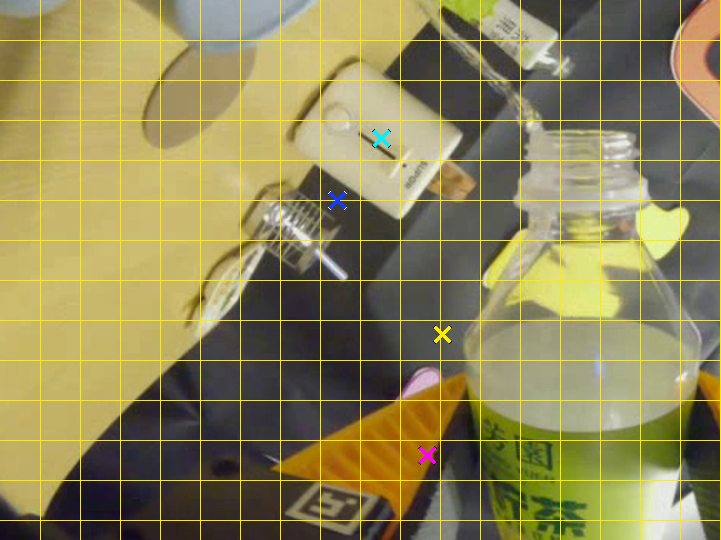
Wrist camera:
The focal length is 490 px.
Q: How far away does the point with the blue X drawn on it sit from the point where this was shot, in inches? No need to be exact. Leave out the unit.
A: 34
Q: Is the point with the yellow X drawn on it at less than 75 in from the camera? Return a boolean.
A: True
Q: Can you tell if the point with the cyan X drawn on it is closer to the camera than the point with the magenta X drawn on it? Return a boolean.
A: False
